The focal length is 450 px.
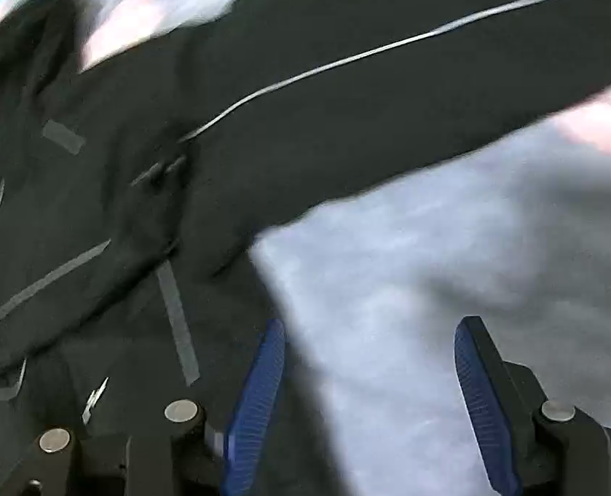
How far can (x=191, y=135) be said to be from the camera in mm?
376

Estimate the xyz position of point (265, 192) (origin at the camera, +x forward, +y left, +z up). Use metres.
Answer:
(0.318, 0.029, 0.039)

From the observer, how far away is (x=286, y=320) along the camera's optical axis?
29.3 cm

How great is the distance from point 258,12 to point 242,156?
14.7 centimetres

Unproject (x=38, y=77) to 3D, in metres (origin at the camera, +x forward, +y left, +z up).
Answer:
(0.506, 0.375, 0.220)

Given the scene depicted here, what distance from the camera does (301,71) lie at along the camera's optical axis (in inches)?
13.08

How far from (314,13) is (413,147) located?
0.158 meters

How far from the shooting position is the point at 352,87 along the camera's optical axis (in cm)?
30.7

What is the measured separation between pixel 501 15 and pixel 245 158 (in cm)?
21.9

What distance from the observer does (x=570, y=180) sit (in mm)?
239

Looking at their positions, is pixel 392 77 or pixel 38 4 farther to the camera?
pixel 38 4

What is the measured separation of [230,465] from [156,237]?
0.315 metres

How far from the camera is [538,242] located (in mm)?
242

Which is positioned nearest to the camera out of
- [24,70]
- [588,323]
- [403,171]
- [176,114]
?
[588,323]

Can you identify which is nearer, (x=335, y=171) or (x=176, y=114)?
(x=335, y=171)

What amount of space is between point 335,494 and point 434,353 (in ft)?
0.351

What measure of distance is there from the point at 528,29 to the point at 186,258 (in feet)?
1.000

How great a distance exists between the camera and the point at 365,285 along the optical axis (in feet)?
0.938

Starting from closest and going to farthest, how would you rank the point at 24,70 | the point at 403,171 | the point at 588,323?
the point at 588,323
the point at 403,171
the point at 24,70

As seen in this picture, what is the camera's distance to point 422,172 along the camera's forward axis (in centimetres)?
28.3

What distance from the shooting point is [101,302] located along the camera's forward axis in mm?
384

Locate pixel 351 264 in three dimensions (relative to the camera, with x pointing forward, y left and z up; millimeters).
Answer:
(292, -30, -11)
